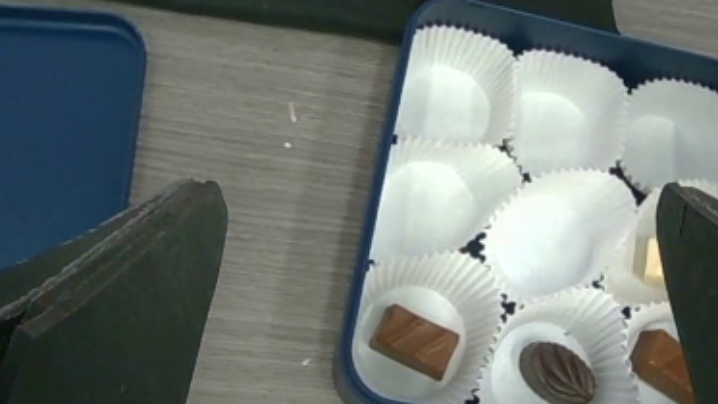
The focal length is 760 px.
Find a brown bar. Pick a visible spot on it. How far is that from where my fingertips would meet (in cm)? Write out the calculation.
Where the fingertips would meet: pixel (438, 202), depth ≈ 14.9 cm
Brown bar: pixel (412, 341), depth ≈ 31.9 cm
Forward = object depth - fingertip depth = 31.9 - 14.9 = 17.0 cm
Right of the fingertips ≈ -1.5 cm
Down from the fingertips ≈ 7.9 cm
Straight-line distance = √(forward² + right² + down²) = √(17.0² + (-1.5)² + 7.9²) = 18.8 cm
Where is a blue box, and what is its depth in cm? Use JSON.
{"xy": [640, 62], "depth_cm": 37.8}
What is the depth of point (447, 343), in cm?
32.2
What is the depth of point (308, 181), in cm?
35.6
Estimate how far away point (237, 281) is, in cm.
33.0
